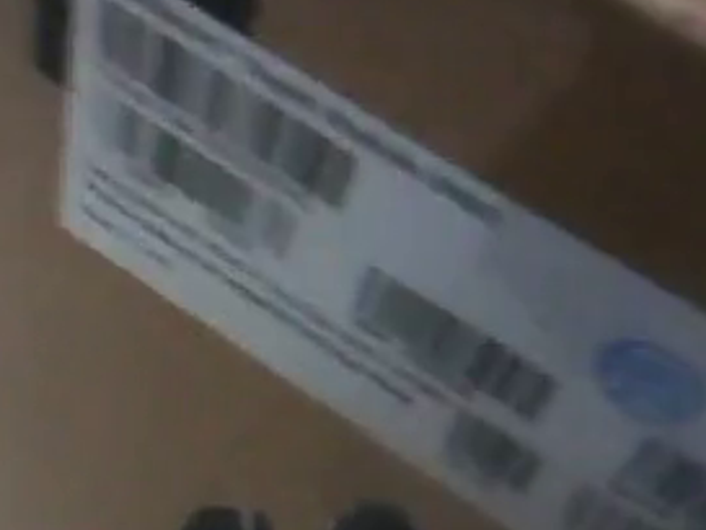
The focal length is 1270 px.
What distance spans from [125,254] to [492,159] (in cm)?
5.7

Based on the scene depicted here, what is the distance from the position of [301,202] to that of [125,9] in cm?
2.5

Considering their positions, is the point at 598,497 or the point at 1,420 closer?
the point at 598,497

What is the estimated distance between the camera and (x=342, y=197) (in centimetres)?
12.0

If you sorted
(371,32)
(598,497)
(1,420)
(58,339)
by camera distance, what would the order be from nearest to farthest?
(371,32)
(598,497)
(58,339)
(1,420)

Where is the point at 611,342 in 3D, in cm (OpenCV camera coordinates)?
(2.3, 0.7, 11.2)

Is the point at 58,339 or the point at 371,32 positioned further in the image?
the point at 58,339

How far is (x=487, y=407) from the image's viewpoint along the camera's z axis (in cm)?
12.7

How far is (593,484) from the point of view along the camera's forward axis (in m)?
0.125

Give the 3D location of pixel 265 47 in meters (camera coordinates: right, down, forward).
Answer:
(-0.008, -0.019, 0.113)

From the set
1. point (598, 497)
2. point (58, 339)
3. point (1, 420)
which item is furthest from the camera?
point (1, 420)

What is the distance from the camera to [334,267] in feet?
0.415

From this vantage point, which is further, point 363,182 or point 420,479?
point 420,479

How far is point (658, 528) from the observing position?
0.124m

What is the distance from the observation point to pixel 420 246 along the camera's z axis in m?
0.118

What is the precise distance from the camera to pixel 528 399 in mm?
123

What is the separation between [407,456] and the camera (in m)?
0.140

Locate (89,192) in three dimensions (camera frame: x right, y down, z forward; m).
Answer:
(-0.030, -0.008, 0.144)

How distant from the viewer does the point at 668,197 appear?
0.325ft

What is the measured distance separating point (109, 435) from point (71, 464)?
1.7cm

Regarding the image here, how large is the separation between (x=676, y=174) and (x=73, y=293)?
0.285 feet

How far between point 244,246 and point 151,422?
4.6 centimetres
